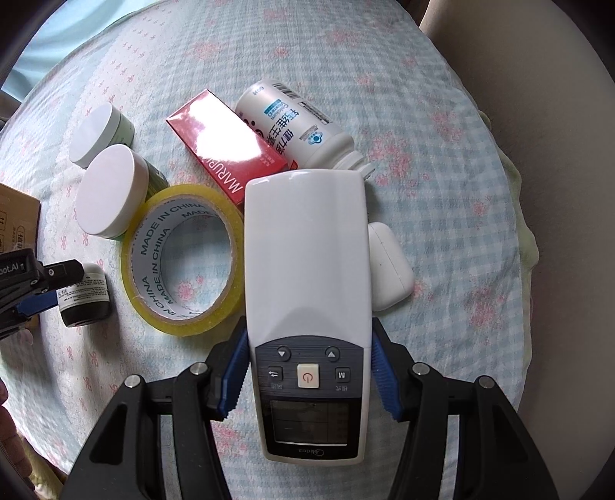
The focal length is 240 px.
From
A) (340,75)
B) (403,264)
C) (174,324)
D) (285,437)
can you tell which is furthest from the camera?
(340,75)

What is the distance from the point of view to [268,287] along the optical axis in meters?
0.100

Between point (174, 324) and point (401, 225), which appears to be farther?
point (401, 225)

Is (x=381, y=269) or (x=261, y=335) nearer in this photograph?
(x=261, y=335)

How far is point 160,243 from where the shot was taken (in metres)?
0.173

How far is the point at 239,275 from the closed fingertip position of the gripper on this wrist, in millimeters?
56

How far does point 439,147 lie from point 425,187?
62 millimetres

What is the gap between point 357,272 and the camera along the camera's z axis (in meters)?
0.098

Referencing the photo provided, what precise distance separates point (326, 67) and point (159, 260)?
0.906 feet

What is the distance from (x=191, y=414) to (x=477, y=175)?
312 millimetres

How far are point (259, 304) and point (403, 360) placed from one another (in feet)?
0.210

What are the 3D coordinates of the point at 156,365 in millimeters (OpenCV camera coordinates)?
(-133, 91, 161)

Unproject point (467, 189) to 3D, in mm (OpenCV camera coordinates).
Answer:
(173, -78, 202)

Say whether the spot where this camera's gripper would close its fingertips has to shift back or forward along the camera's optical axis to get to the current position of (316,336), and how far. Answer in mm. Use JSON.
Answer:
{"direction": "back", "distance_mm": 34}

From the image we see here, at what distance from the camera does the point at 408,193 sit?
196 millimetres

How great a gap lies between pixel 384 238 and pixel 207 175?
0.162 metres

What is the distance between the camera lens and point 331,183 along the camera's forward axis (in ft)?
0.325

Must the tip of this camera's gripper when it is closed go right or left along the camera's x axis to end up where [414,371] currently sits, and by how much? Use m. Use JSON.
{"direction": "right", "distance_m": 0.037}

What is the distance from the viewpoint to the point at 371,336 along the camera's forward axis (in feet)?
0.314

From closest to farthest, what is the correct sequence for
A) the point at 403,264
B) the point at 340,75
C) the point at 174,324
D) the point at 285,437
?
the point at 285,437
the point at 174,324
the point at 403,264
the point at 340,75

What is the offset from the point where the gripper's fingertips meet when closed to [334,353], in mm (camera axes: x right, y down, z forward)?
(10, 2, -36)

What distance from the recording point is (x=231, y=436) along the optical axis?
156 millimetres

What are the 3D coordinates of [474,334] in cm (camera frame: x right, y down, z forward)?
(17.0, 7.3, 18.7)

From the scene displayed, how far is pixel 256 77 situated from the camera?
0.651ft

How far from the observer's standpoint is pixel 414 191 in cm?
19.7

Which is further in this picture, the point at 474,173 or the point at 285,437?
the point at 474,173

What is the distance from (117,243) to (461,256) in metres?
0.335
